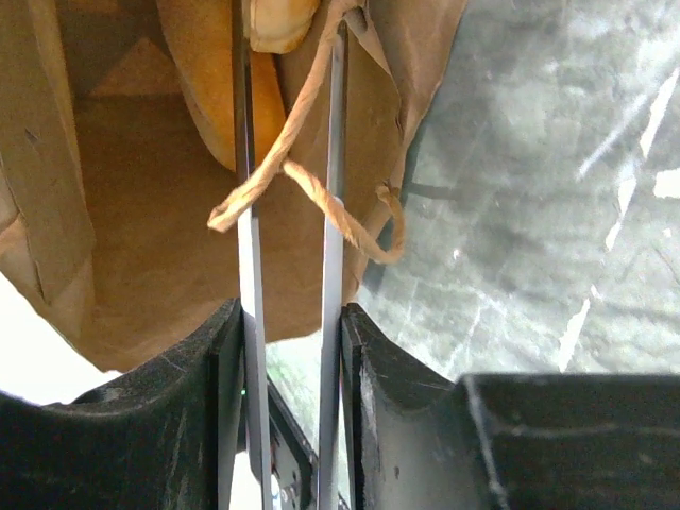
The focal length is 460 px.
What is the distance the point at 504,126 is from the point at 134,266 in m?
0.171

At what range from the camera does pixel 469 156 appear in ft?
0.507

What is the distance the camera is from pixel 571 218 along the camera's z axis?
0.127m

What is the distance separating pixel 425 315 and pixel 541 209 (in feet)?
0.233

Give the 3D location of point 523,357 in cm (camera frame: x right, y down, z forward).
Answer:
(5.9, 3.3, 15.1)

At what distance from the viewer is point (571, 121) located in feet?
0.400

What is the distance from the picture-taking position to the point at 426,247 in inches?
7.19

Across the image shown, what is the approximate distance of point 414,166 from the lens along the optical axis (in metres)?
0.179

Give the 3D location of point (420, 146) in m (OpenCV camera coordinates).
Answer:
(0.030, -0.041, 0.174)

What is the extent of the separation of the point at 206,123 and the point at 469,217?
16.1cm

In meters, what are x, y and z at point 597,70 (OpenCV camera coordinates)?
(0.062, -0.044, 0.114)

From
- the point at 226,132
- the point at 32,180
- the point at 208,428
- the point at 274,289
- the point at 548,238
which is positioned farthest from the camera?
the point at 226,132

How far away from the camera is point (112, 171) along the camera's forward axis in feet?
0.868

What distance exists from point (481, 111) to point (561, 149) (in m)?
0.030

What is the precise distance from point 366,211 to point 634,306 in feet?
0.347

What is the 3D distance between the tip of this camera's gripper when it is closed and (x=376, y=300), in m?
0.080

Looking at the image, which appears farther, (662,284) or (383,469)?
(662,284)

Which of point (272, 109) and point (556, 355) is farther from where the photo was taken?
point (272, 109)

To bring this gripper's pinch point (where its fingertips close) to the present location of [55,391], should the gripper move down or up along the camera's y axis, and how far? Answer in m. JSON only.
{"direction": "down", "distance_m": 0.168}

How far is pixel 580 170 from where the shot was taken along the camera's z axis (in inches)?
4.81

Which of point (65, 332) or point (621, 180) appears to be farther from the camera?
point (65, 332)

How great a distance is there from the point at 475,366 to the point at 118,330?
0.470ft

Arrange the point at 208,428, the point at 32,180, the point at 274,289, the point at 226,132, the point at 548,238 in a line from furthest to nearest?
the point at 226,132
the point at 274,289
the point at 32,180
the point at 548,238
the point at 208,428

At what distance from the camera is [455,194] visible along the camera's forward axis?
163 mm

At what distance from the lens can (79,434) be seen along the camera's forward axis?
44 mm

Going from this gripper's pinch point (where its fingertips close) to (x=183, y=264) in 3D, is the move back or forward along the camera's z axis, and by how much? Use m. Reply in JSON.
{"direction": "forward", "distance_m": 0.075}

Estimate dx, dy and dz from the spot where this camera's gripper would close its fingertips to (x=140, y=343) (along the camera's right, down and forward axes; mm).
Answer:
(-68, 19, 37)
